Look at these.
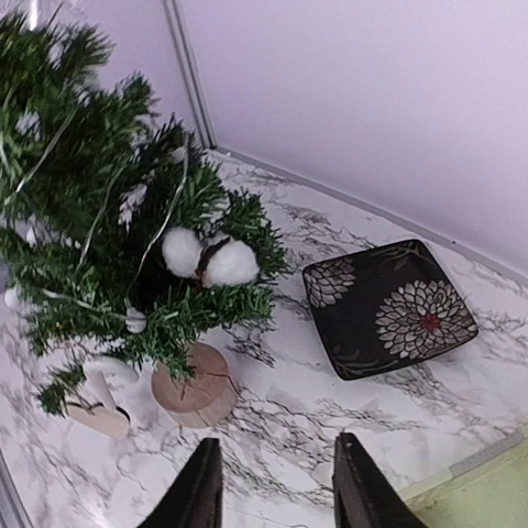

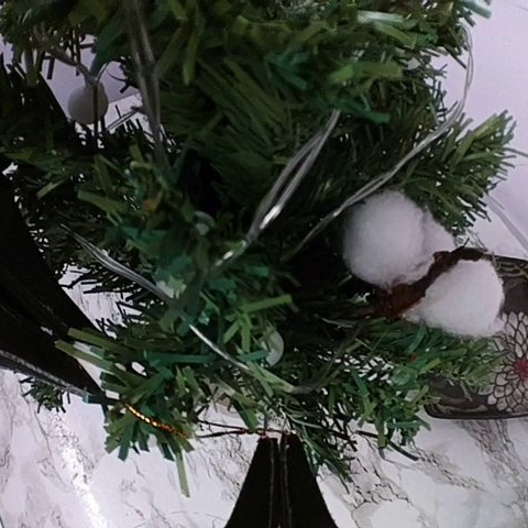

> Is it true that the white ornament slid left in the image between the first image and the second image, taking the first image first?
no
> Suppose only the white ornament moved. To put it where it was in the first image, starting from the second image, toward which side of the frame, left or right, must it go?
left
